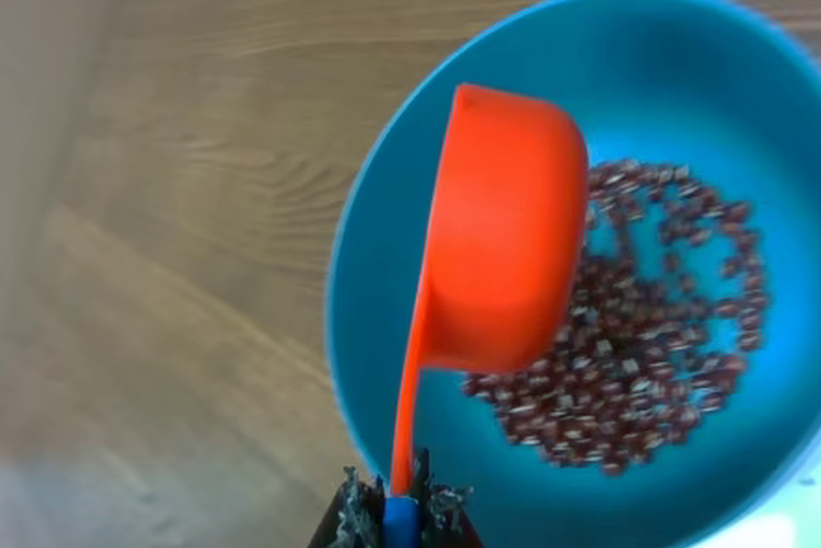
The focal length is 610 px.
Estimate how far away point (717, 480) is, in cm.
16.9
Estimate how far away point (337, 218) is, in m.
0.394
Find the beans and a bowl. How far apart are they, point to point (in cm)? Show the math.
Beans: at (641, 365), depth ~ 20.5 cm
Bowl: at (792, 130), depth ~ 15.8 cm
Gap across the image ~ 7.1 cm
Depth gap = 20.5 - 15.8 = 4.7 cm
Straight-line distance = sqrt(gap across the image**2 + depth gap**2) = sqrt(7.1**2 + 4.7**2) = 8.5 cm
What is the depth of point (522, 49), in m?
0.200
